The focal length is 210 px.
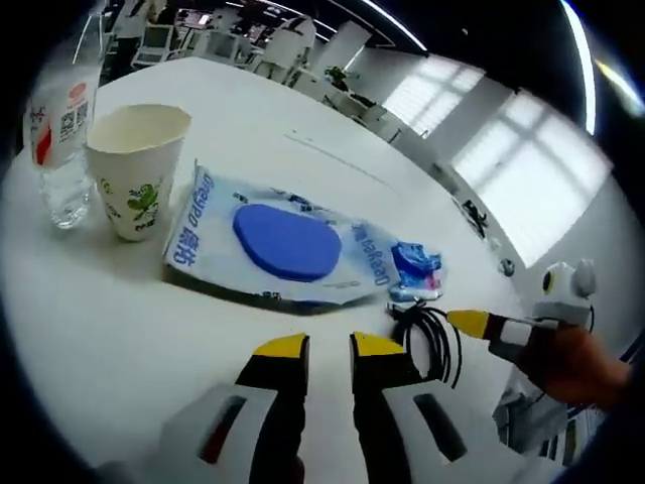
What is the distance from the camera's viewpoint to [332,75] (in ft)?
8.965

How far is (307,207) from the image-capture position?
0.240 metres

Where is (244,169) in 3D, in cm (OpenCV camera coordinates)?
(-10.2, -8.5, 23.2)

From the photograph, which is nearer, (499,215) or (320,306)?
(320,306)

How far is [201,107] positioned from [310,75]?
2.885 metres

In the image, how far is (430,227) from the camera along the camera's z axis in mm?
511

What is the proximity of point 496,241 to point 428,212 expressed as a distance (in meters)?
1.276

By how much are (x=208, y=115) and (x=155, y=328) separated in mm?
327

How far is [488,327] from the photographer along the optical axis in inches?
6.16

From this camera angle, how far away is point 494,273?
31.66 inches

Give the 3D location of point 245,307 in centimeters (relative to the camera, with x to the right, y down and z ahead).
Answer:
(-6.0, 4.7, 13.8)

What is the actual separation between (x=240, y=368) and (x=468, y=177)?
9.928 feet

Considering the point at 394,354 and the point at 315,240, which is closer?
the point at 394,354

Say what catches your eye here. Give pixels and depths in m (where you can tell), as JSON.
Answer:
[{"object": "red-and-white label", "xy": [62, 131]}, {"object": "cable", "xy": [428, 334]}, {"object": "blue oval lid", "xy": [287, 245], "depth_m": 0.182}, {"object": "white round table", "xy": [121, 333]}]

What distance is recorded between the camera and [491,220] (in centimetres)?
196.4

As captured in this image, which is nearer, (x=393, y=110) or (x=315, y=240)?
(x=315, y=240)

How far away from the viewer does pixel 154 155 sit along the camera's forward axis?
0.246 ft

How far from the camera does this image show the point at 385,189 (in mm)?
476
